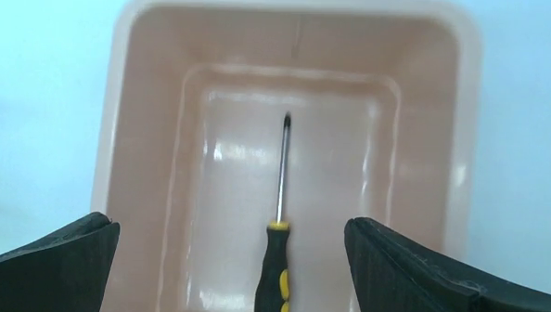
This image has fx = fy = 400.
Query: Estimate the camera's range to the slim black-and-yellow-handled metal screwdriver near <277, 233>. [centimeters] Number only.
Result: 35.6
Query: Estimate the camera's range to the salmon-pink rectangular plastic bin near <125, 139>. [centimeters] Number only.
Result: 25.9
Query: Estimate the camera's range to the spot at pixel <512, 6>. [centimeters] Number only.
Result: 39.4
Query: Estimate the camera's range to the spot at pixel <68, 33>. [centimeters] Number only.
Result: 41.3
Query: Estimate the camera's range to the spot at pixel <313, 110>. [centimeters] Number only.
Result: 37.9
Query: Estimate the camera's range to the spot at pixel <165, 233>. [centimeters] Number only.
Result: 34.2
